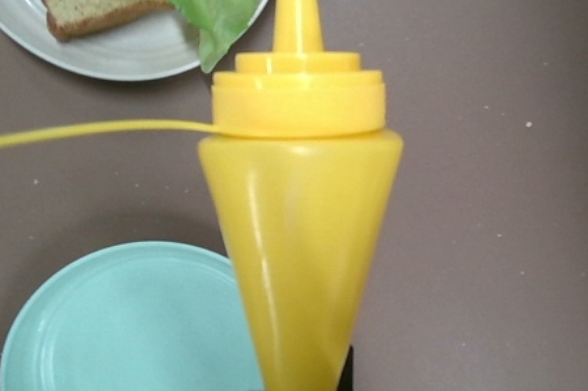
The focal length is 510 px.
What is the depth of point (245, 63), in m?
0.10
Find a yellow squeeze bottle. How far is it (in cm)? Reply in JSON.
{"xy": [301, 160], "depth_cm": 8.9}
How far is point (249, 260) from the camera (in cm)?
9.3
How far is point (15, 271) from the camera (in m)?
0.34
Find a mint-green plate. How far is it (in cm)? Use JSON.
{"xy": [135, 332], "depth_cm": 35.0}
